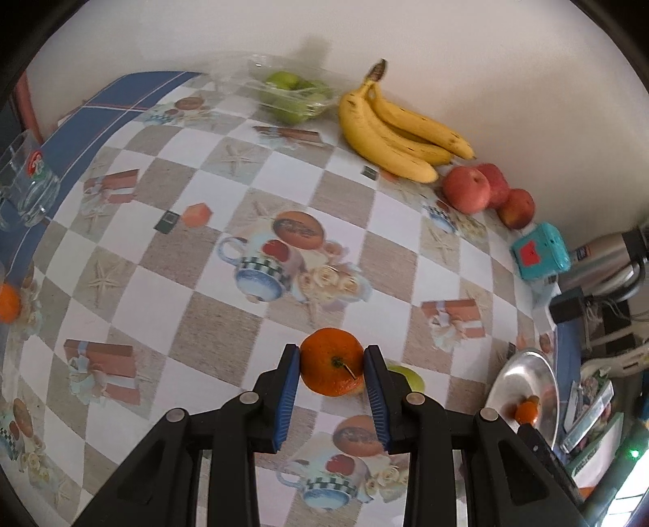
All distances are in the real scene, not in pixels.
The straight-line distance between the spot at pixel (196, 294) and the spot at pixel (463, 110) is 46.4 centimeters.
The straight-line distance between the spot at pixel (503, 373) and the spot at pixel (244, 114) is 47.1 centimeters.
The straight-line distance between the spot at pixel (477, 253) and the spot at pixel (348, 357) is 28.8 centimeters.
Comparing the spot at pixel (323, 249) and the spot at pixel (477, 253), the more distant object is the spot at pixel (477, 253).
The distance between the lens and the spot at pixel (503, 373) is 21.7 centimeters.
